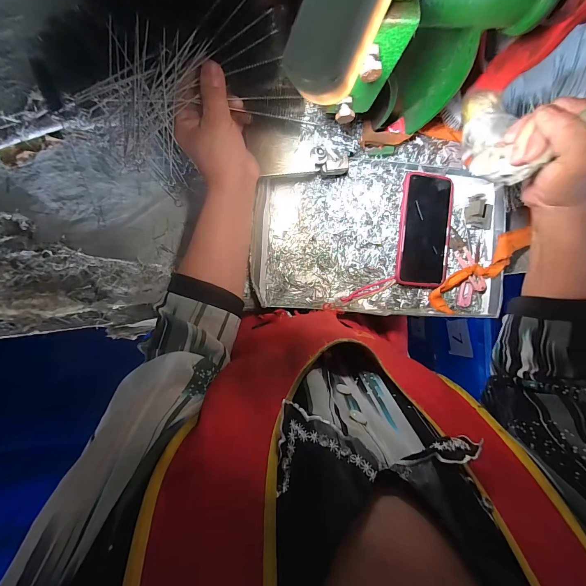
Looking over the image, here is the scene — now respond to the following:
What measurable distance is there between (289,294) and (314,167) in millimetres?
172

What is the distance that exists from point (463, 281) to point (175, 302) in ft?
1.299

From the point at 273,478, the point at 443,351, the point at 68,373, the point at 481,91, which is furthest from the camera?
the point at 68,373

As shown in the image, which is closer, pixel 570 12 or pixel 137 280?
pixel 570 12

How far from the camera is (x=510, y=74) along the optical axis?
27.3 centimetres

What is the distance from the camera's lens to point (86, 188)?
406mm

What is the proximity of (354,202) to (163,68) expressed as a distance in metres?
0.262

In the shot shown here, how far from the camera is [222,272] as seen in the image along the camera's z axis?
1.040 ft

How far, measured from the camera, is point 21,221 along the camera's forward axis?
1.294 ft

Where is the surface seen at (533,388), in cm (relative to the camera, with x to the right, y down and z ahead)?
(24.1, 9.4, 29.4)

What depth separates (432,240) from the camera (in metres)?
0.424

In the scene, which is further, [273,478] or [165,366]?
[165,366]

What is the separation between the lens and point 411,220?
1.370 feet

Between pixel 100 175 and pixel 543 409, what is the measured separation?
0.571 meters

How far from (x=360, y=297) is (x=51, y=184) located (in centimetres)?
43.5

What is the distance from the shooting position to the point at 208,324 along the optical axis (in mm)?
310

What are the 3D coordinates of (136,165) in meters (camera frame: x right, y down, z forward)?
(-0.202, -0.169, 0.402)

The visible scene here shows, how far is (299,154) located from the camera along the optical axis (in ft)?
1.158

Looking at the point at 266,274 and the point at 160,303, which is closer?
the point at 160,303

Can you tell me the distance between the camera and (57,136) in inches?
15.47

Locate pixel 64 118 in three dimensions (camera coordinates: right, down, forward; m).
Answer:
(-0.283, -0.219, 0.386)

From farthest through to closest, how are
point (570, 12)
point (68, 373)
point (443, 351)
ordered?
point (68, 373)
point (443, 351)
point (570, 12)

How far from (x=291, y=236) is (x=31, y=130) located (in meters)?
0.342
